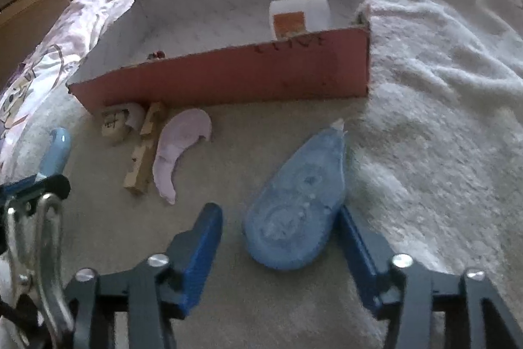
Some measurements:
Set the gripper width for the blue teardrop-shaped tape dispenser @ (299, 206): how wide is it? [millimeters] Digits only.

36

